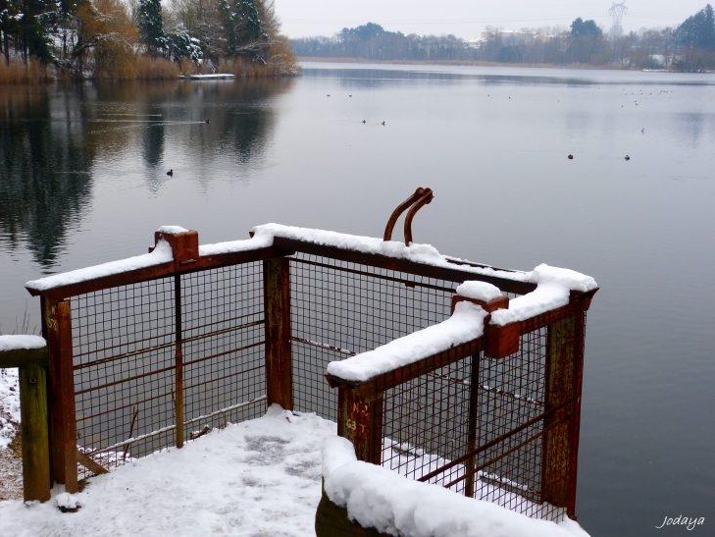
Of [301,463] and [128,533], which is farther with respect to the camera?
[301,463]

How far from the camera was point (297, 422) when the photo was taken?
5.14 meters

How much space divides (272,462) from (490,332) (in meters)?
2.27

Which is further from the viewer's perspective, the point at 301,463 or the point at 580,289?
the point at 301,463

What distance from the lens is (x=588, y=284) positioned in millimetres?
3419

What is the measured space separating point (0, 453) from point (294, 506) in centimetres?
350

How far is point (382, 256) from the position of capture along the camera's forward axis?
4.20 metres

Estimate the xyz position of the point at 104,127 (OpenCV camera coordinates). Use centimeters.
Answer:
(-1059, -591, 3421)

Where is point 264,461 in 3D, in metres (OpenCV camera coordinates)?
(-0.53, 1.10, 4.65)

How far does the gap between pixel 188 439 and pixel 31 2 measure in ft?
185

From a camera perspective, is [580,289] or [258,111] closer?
[580,289]

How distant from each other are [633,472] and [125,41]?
5735 cm

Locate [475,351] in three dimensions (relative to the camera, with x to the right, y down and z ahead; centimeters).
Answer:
(40, 28, 277)

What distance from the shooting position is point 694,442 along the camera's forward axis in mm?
9573

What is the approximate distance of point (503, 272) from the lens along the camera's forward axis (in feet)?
12.5

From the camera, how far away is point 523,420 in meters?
7.47

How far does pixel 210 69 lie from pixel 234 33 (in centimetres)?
431

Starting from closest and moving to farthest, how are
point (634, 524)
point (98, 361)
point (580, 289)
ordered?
point (580, 289)
point (98, 361)
point (634, 524)

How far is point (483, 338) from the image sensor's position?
2780 millimetres

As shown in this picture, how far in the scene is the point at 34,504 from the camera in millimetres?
3921

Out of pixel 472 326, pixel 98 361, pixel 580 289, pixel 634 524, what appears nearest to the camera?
pixel 472 326

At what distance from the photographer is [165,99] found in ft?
161

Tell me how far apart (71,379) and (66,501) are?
1.94ft
